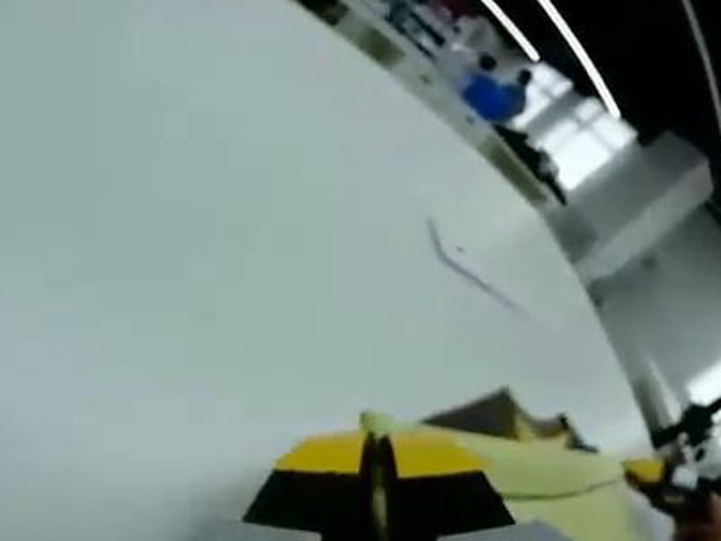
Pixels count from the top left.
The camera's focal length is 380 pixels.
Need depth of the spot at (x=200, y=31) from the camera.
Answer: 0.27 metres.
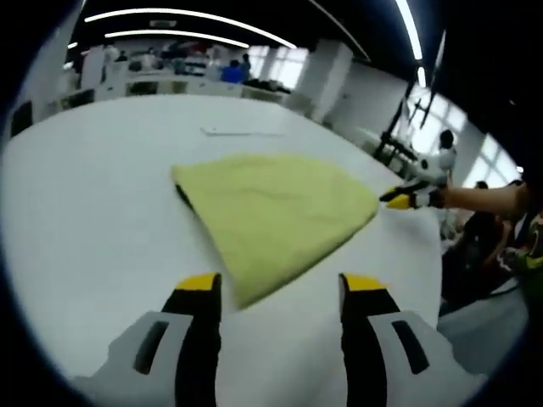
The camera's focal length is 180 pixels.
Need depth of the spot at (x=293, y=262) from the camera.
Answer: 0.17 metres.
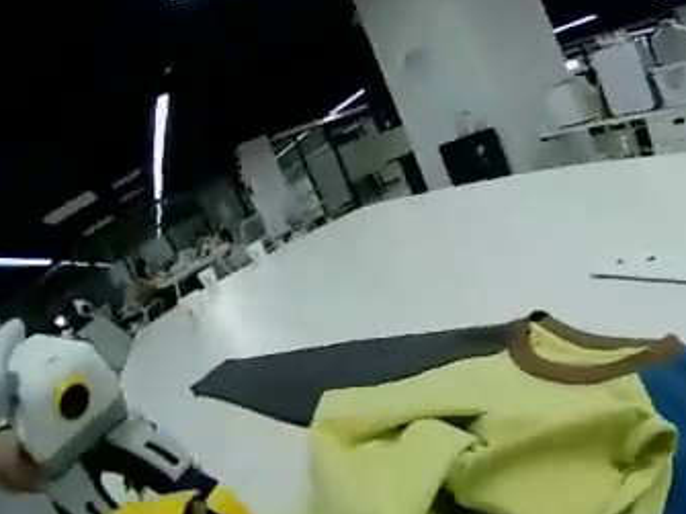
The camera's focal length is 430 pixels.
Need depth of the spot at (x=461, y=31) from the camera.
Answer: 2.50 metres.
